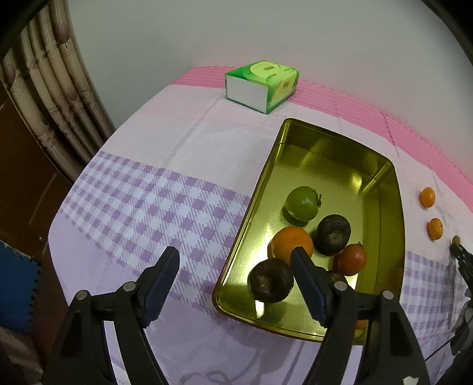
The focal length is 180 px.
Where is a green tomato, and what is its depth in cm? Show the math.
Position in the image: (303, 201)
Opposite edges: (296, 219), (310, 187)
Size in the image = √((310 - 296)² + (219 - 187)²) = 35 px
Actual size ≈ 3.7 cm
Distance from the camera = focal length × actual size / size in the image = 180 × 3.7 / 35 = 19.0 cm
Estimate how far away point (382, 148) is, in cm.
26.5
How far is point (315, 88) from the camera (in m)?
0.36
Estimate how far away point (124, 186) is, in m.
0.22
